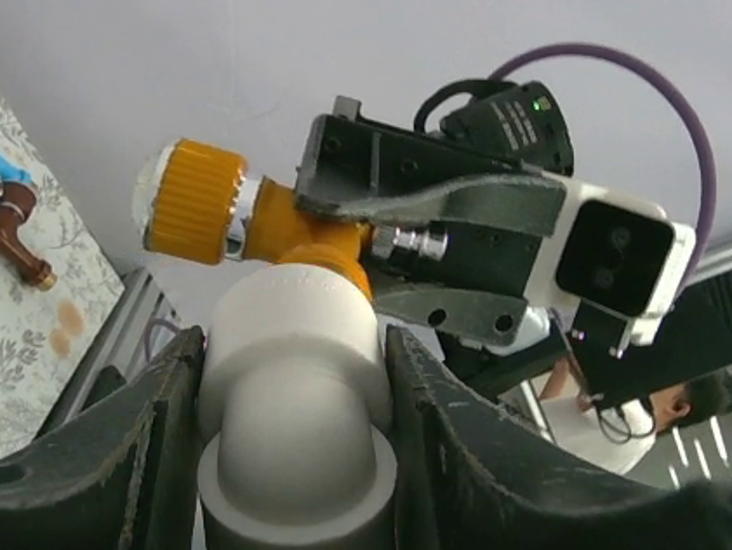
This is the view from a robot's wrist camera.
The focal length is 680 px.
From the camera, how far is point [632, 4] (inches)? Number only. 30.0
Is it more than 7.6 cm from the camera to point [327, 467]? Yes
